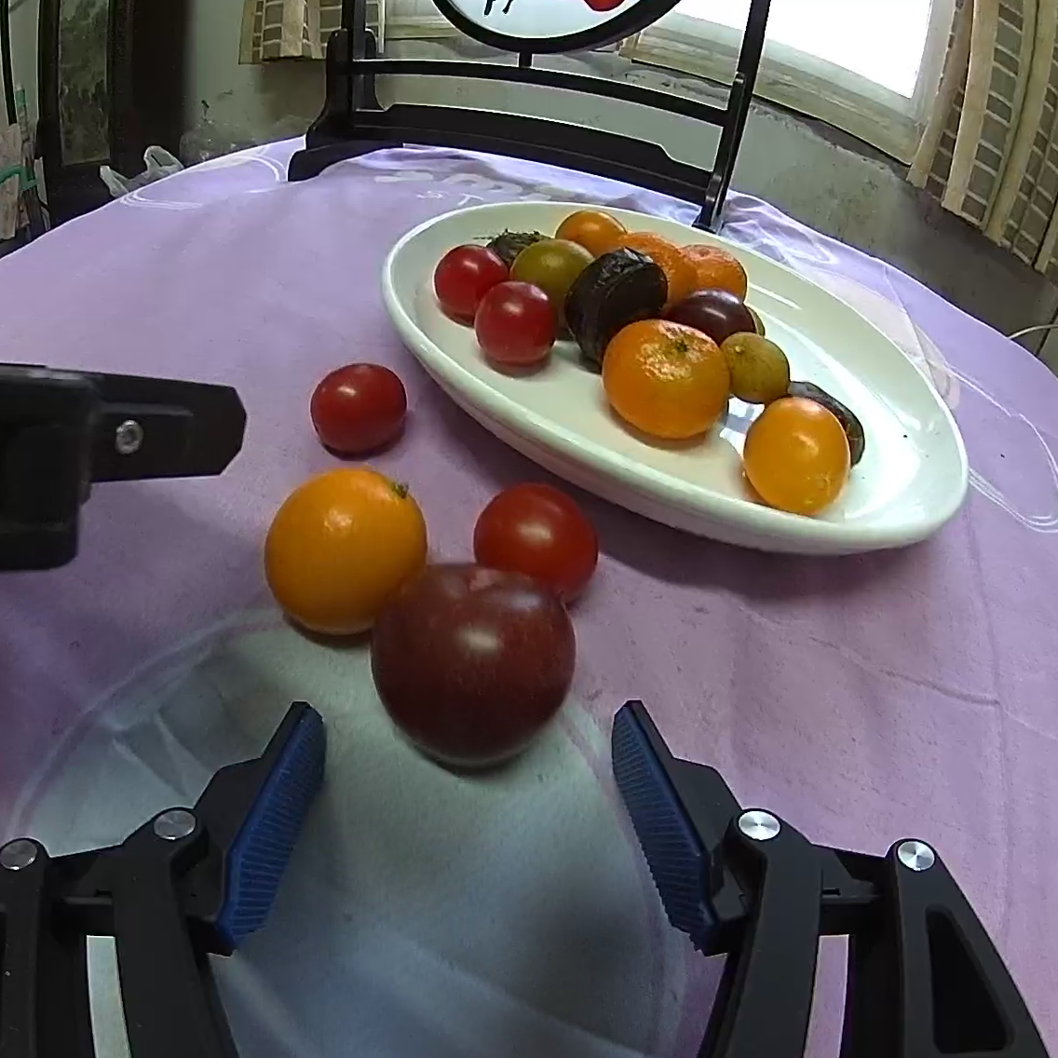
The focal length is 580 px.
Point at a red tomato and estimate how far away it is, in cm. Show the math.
Pixel: (535, 538)
Edges: (482, 511), (597, 563)
Span in the image = √((597 - 482)² + (563 - 511)²) = 126 px
Real span ≈ 3.0 cm
Distance from the camera = focal length · real span / span in the image = 580 · 3.0 / 126 = 13.8 cm
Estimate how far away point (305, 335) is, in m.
0.222
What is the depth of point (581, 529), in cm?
13.4
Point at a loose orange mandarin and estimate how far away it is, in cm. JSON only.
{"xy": [344, 549], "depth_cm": 11.5}
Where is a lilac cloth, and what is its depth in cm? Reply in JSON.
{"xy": [793, 678], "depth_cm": 13.9}
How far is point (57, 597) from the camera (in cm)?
13.8
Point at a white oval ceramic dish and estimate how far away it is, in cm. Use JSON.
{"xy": [896, 501], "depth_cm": 17.0}
